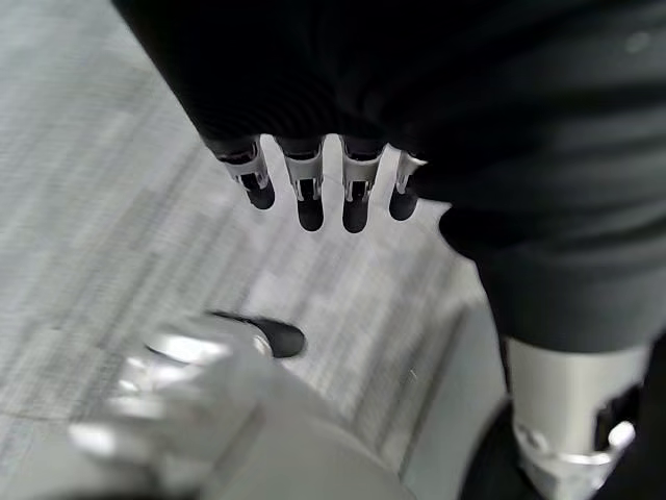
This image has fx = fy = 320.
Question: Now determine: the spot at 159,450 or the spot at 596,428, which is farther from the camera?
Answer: My answer is the spot at 159,450.

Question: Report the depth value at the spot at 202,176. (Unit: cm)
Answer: I'd estimate 53.9 cm.

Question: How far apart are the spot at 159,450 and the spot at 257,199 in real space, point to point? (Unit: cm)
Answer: I'd say 12.7 cm.

